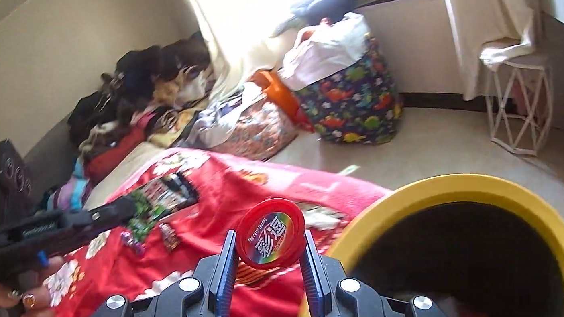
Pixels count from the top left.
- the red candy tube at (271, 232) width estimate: 1 inch.
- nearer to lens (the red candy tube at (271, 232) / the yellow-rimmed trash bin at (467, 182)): The red candy tube.
